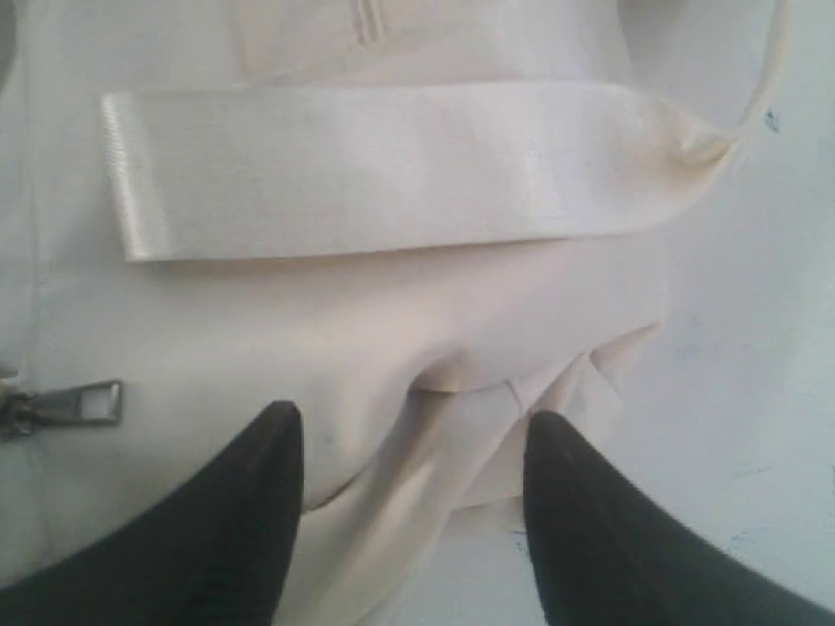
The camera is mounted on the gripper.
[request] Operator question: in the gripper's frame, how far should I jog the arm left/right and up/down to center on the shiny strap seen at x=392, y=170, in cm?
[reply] You'd move 0.4 centimetres left and 4.7 centimetres up.
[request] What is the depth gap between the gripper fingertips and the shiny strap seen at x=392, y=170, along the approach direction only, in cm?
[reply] Around 3.7 centimetres forward.
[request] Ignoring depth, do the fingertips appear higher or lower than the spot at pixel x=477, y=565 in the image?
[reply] The fingertips are higher in the image.
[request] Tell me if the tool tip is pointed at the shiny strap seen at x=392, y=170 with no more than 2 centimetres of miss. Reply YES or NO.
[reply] NO
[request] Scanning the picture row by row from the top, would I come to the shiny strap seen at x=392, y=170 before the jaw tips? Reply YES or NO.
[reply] YES.
